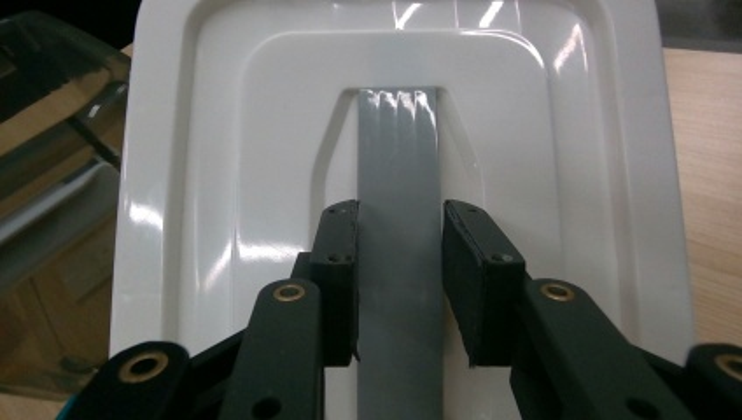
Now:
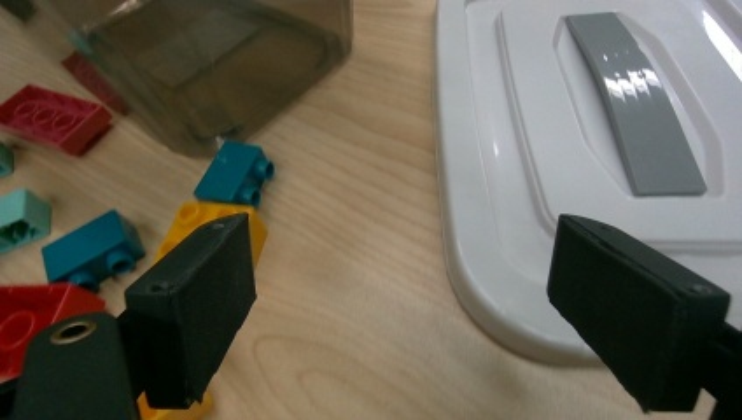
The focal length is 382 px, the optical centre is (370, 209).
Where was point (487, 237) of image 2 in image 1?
out of view
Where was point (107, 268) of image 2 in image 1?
out of view
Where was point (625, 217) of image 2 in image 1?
out of view
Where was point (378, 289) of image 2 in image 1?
out of view
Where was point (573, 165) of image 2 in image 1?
out of view
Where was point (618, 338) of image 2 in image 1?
on the gripper
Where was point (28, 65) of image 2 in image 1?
out of view
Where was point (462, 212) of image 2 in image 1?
out of view
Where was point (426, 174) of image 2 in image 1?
out of view
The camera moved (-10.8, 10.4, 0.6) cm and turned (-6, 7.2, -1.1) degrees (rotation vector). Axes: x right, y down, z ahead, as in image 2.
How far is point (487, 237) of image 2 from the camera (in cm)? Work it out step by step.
In image 1: out of view, so can't triangulate
Depth ≈ 14.2 cm
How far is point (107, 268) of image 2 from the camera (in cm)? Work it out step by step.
In image 1: out of view, so can't triangulate
Depth ≈ 15.8 cm
